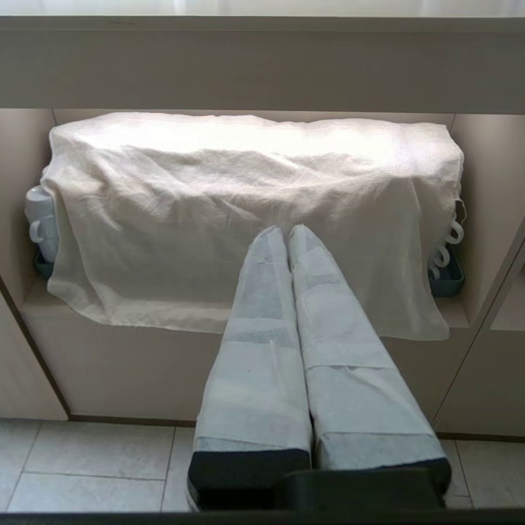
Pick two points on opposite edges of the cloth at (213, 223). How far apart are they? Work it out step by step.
Physical span ≈ 67.6 cm
Opposite edges: (58, 218), (447, 231)
Span in pixels = √((447 − 58)² + (231 − 218)²) = 389 px
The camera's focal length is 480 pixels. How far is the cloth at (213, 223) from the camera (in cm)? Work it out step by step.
Depth = focal length × physical span ÷ span in pixels = 480 × 67.6 ÷ 389 = 83.4 cm
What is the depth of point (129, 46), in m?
0.523
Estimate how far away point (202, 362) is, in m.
0.940
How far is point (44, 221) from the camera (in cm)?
83.7
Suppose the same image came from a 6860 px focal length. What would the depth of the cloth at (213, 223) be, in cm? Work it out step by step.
Depth = focal length × physical span ÷ span in pixels = 6860 × 67.6 ÷ 389 = 1192.1 cm
